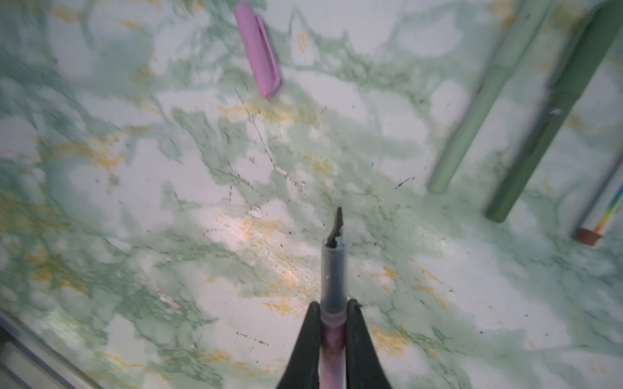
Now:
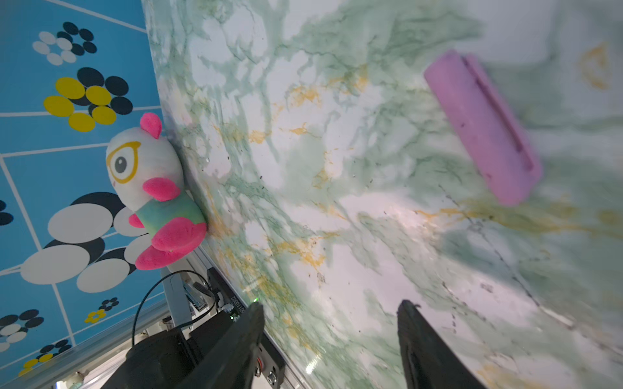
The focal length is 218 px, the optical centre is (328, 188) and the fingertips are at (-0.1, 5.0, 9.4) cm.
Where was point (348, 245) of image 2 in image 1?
[155, 139]
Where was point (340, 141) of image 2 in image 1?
[170, 45]
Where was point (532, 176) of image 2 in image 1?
[274, 82]
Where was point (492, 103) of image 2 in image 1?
[262, 39]
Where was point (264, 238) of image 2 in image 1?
[32, 140]
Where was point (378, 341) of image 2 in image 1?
[167, 235]
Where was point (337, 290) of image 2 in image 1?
[132, 190]
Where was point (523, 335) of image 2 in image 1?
[266, 189]
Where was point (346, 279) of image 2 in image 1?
[145, 175]
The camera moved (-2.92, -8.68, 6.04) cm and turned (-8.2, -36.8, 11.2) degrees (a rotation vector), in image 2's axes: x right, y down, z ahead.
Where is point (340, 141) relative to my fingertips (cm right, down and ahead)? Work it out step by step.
Same point in image 1: (170, 45)
Lens distortion: small, but non-square pixels can throw off triangulation
Depth: about 13.4 cm
Right of the camera: about 0.7 cm
Down from the camera: about -2.7 cm
Offset = (right, down, depth) - fingertips = (0.7, -2.7, 13.4) - (-0.1, 5.0, 9.4) = (0.8, -7.7, 4.0) cm
Between the fingers? no
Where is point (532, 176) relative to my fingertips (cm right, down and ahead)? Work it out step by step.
Same point in image 1: (274, 82)
Lens distortion: small, but non-square pixels can throw off triangulation
Depth: about 7.6 cm
Right of the camera = (x - centre x) * depth / focal length = (532 - 328) * 7.6 / 218 = 7.1 cm
Down from the camera = (y - centre y) * depth / focal length = (176 - 188) * 7.6 / 218 = -0.4 cm
Offset = (right, down, depth) - fingertips = (7.1, -0.4, 7.6) - (-0.1, 5.0, 9.4) = (7.2, -5.4, -1.8) cm
Between the fingers? no
